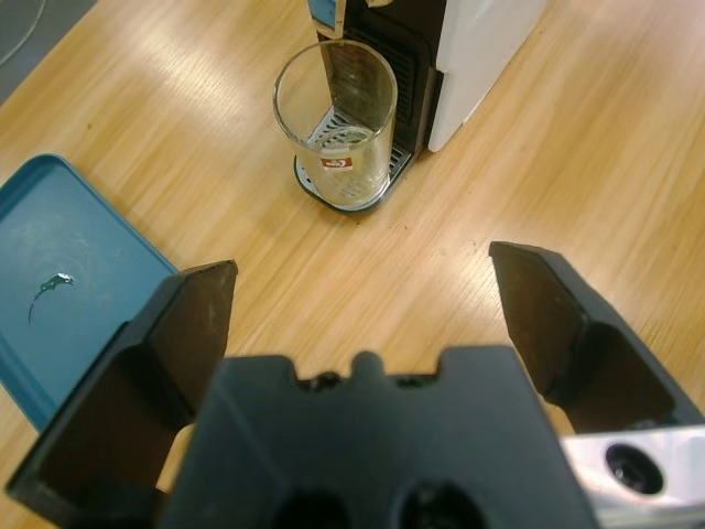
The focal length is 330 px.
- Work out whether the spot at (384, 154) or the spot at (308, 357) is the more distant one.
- the spot at (308, 357)
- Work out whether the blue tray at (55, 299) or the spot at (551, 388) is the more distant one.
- the blue tray at (55, 299)
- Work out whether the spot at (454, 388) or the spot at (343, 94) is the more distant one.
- the spot at (343, 94)
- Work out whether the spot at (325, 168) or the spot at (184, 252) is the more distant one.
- the spot at (184, 252)
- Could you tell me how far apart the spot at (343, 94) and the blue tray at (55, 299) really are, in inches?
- 12.1 in
